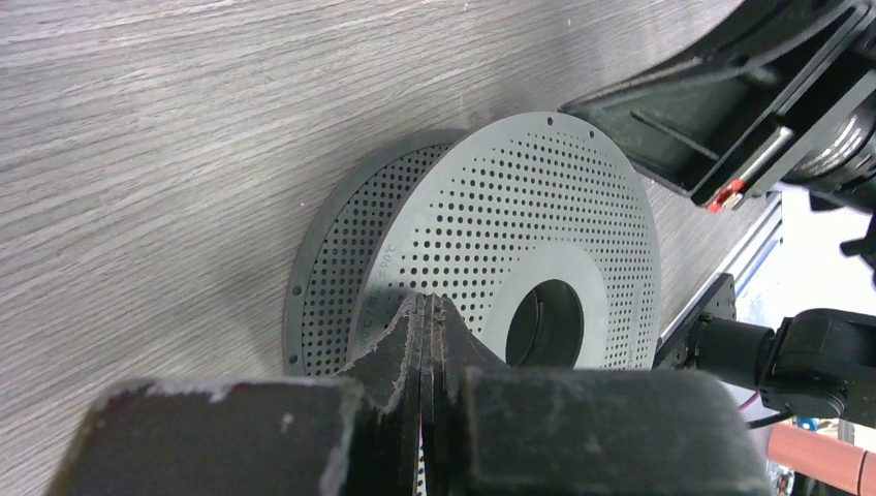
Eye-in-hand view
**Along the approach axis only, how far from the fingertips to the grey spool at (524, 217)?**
Approximately 1.7 inches

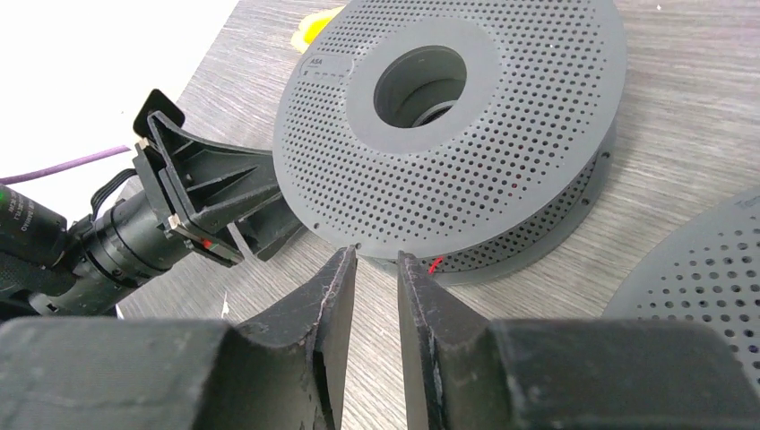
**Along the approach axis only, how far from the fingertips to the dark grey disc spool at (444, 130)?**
Approximately 3.2 inches

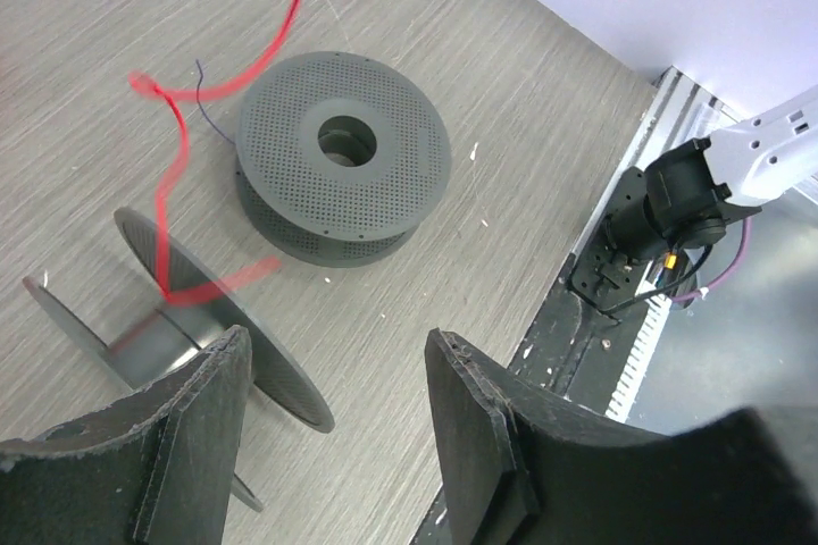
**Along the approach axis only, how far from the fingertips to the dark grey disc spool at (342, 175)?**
Approximately 10.2 inches

